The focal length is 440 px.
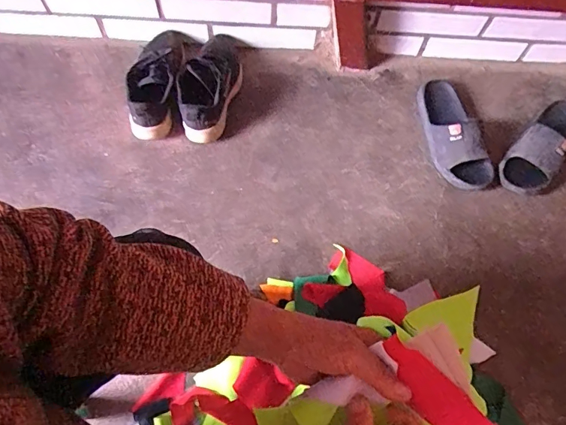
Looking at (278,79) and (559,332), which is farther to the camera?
(278,79)

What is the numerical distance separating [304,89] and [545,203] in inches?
22.69

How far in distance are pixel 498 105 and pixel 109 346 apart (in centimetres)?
98.9

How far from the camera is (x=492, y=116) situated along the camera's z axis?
40.15 inches

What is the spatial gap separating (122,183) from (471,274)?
2.395ft

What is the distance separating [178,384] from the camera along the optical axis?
2.534ft

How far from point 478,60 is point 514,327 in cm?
62.4

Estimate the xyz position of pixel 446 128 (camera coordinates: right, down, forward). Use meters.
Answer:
(0.348, -0.180, 0.947)

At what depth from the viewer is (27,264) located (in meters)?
0.310

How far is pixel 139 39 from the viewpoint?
1.034 m

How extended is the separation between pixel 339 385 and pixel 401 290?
0.542 metres

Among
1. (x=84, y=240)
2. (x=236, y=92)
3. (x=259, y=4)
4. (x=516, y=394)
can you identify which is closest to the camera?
(x=84, y=240)

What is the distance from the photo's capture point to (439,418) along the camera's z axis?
1.190ft

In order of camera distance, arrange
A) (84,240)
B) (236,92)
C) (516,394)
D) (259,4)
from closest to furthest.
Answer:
(84,240) < (516,394) < (259,4) < (236,92)

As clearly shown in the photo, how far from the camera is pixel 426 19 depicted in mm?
970

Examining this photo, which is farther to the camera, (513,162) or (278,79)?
(278,79)

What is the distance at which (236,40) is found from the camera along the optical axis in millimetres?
1031

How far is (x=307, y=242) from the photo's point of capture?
2.932 ft

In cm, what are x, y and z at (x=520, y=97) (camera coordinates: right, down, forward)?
(55.1, -26.7, 103.0)

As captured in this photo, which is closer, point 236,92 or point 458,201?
point 458,201

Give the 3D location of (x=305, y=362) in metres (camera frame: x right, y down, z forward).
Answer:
(0.018, 0.125, 0.370)

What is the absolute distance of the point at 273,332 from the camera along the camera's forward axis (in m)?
0.365

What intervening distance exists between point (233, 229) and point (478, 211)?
0.508 m
